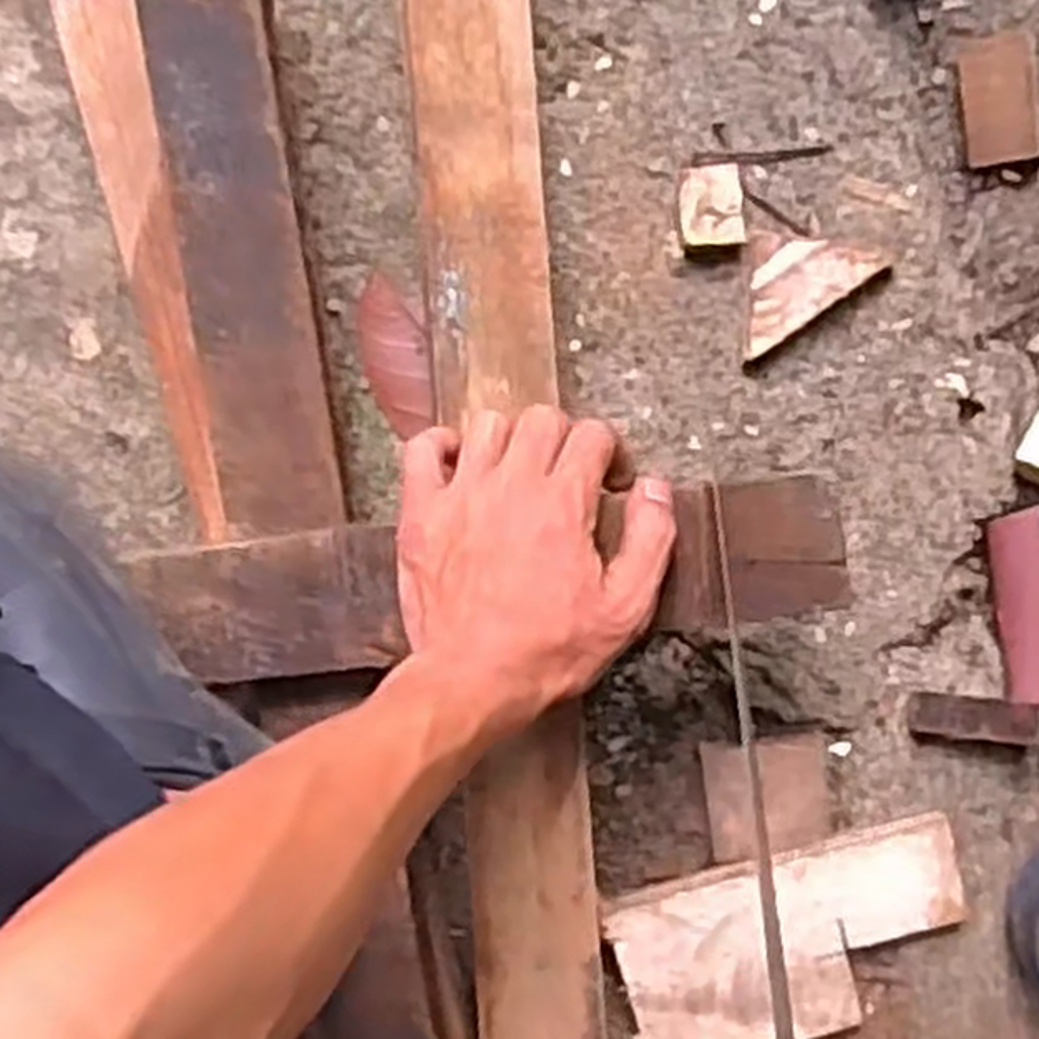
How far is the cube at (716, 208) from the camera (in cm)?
65.6
